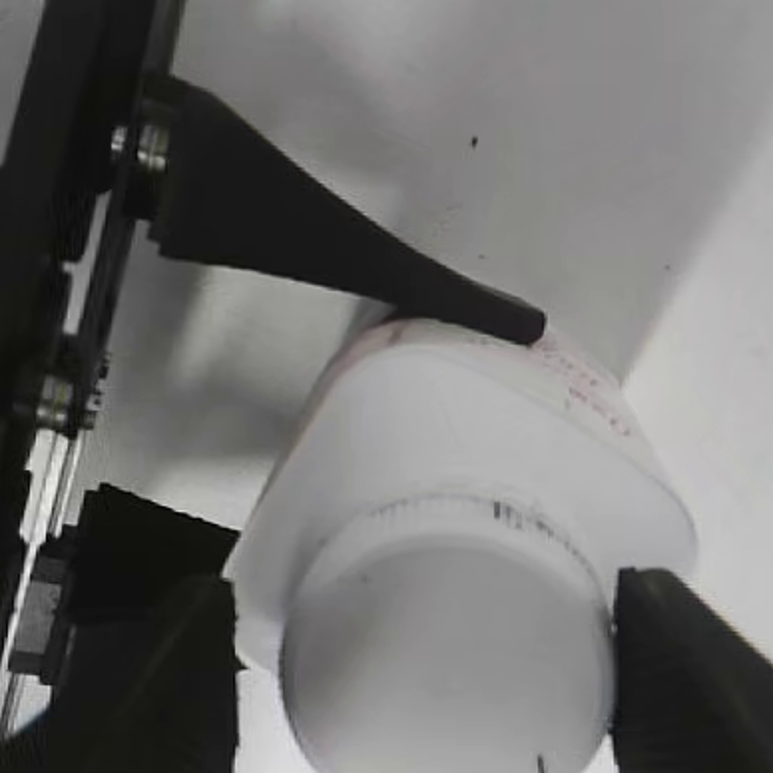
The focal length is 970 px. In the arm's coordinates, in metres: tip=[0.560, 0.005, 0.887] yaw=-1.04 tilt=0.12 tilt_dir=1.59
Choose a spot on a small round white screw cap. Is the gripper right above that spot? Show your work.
Small round white screw cap: pixel (449, 690)
Where the gripper would land: (425, 647)
Offset right in the picture ≈ 0.004 m
Offset up in the picture ≈ 0.000 m
Picture right, in the arm's axes = (cos(yaw), sin(yaw)) = (cos(-1.04), sin(-1.04)) = (0.506, -0.862)
Picture up, in the arm's axes = (-sin(yaw), cos(yaw)) = (0.862, 0.506)
Move = offset right * picture right + offset up * picture up = 0.004 * (0.506, -0.862) + 0.000 * (0.862, 0.506) = (0.002, -0.003) m
Target = tip + move = (0.560, 0.005) + (0.002, -0.003) = (0.562, 0.002) m
Length of the move = sqrt(0.002^2 + (-0.003)^2) = 0.004 m
Lined up (within 0.02 m)? 0.004 < 0.02, so yes
